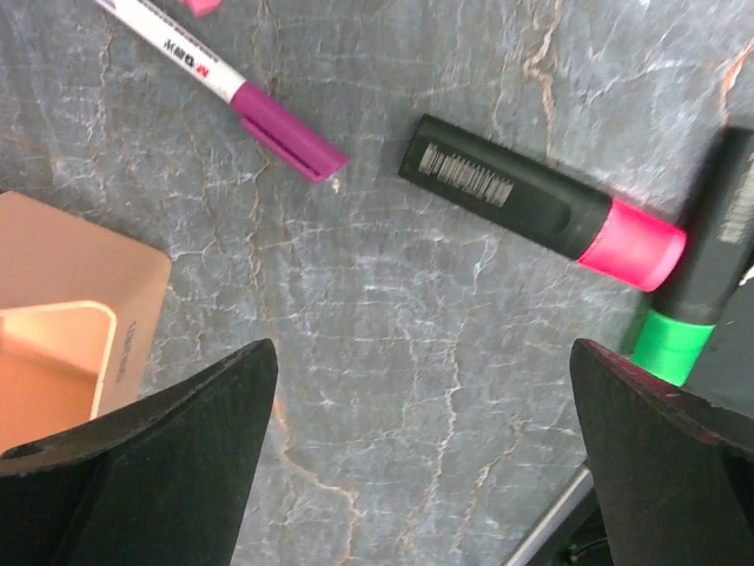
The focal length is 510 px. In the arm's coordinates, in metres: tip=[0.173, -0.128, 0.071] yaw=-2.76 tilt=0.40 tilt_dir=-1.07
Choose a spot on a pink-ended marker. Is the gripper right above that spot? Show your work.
Pink-ended marker: pixel (270, 124)
Where the gripper would land: (431, 257)
Offset right in the picture ≈ -0.053 m
Offset up in the picture ≈ 0.055 m
Picture right, in the arm's axes = (cos(yaw), sin(yaw)) = (cos(-2.76), sin(-2.76)) = (-0.928, -0.372)
Picture up, in the arm's axes = (-sin(yaw), cos(yaw)) = (0.372, -0.928)
Move = offset right × picture right + offset up × picture up = -0.053 × (-0.928, -0.372) + 0.055 × (0.372, -0.928) = (0.070, -0.031) m
Target = tip + move = (0.173, -0.128) + (0.070, -0.031) = (0.243, -0.159) m
Length of the move = √(0.070² + (-0.031)²) = 0.077 m
Lined up (within 0.02 m)? 0.077 ≥ 0.02, so no
